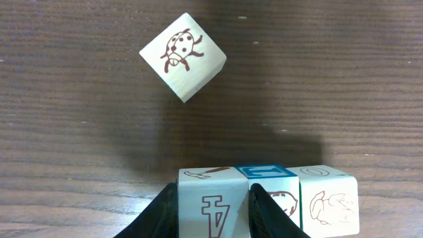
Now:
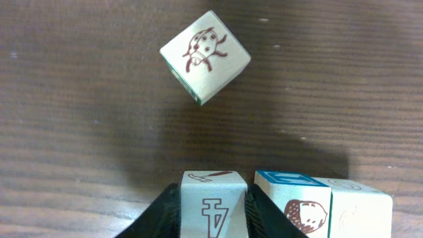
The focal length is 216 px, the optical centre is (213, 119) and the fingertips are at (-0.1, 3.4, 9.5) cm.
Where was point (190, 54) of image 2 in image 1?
[168, 56]
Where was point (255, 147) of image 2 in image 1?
[238, 141]
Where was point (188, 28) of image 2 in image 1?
[165, 30]
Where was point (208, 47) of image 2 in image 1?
[185, 48]
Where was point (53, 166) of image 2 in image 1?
[45, 166]
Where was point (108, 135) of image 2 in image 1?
[97, 134]
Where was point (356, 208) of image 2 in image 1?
[324, 193]
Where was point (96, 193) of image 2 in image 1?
[88, 189]
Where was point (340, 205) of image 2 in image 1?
[308, 193]
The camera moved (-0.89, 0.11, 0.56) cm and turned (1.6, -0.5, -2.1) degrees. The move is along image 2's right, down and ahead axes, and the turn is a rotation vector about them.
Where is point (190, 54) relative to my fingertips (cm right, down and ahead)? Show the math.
In image 1: (168, 56)
Lens distortion: small
Without the rotation = (168, 56) rotated by (-1.6, 0.5, 2.1) degrees = (173, 61)
Parallax in x = 173 - 190 = -17 px
Pixels from centre = 173 - 213 = -40 px
Depth = (focal length × move right - pixels from centre × move ahead) / parallax = (216 × (-0.89) - (-40) × 0.56) / (-17) = (-192.24 - (-22.4)) / (-17) = -169.84 / (-17) = 10.0 cm
Right of the camera = (x - centre x) × depth / focal length = (190 - 213) × 10.0 / 216 = -1.1 cm
Down from the camera = (y - centre y) × depth / focal length = (54 - 119) × 10.0 / 216 = -3.0 cm
From the fingertips = (right, down, depth) - fingertips = (-1.1, -3.0, 10.0) - (-0.1, 3.4, 9.5) = (-1.0, -6.4, 0.5) cm
Would the fingertips close on that exact spot? no
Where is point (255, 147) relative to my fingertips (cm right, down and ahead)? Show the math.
In image 1: (238, 141)
Lens distortion: small
Without the rotation = (238, 141) rotated by (-1.6, 0.5, 2.1) degrees = (239, 148)
Parallax in x = 239 - 255 = -16 px
Pixels from centre = 239 - 213 = 26 px
Depth = (focal length × move right - pixels from centre × move ahead) / parallax = (216 × (-0.89) - 26 × 0.56) / (-16) = (-192.24 - 14.56) / (-16) = -206.8 / (-16) = 12.9 cm
Right of the camera = (x - centre x) × depth / focal length = (255 - 213) × 12.9 / 216 = 2.5 cm
Down from the camera = (y - centre y) × depth / focal length = (147 - 119) × 12.9 / 216 = 1.7 cm
From the fingertips = (right, down, depth) - fingertips = (2.5, 1.7, 12.9) - (-0.1, 3.4, 9.5) = (2.6, -1.7, 3.4) cm
Would the fingertips close on that exact spot? no
